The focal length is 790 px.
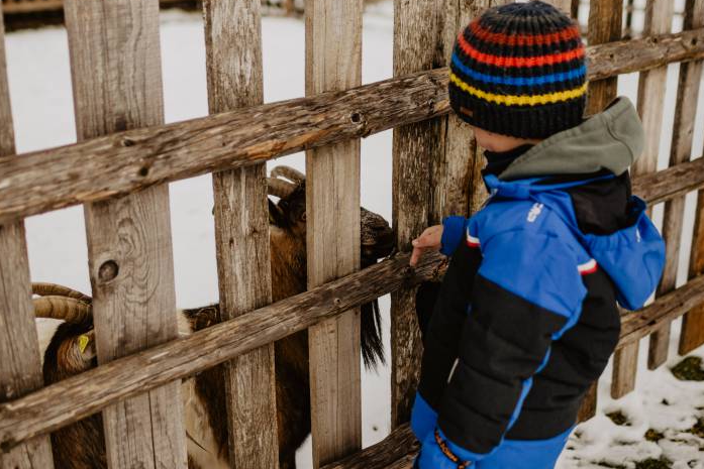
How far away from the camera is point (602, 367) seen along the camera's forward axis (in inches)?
73.7

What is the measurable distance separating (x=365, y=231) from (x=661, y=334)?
6.73ft

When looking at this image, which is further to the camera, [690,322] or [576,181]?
[690,322]

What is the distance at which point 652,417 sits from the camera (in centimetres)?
364

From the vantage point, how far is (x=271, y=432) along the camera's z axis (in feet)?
7.76

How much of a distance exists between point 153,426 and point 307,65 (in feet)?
3.42

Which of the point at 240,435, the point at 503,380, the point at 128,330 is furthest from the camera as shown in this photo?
the point at 240,435

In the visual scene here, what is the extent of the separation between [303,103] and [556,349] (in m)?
0.89

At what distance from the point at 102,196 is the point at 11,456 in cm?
63

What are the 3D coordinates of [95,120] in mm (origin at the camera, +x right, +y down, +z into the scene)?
(-565, -251, 1741)

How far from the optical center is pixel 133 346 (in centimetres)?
196

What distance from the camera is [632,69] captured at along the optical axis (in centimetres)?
317

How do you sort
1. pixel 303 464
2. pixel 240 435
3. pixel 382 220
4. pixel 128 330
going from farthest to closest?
pixel 303 464 → pixel 382 220 → pixel 240 435 → pixel 128 330

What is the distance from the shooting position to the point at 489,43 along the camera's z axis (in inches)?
65.8

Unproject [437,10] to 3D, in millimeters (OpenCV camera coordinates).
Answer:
(262, -686, 2445)

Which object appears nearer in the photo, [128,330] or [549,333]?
[549,333]

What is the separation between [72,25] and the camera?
1.66 m

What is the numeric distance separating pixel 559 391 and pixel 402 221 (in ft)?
2.97

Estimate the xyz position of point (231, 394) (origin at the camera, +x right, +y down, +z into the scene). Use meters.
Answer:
(-0.34, 0.46, 2.24)

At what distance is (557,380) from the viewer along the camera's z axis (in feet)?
5.97

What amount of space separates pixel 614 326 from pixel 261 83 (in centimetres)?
104

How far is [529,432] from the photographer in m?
1.84

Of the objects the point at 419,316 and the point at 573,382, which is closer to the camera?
the point at 573,382
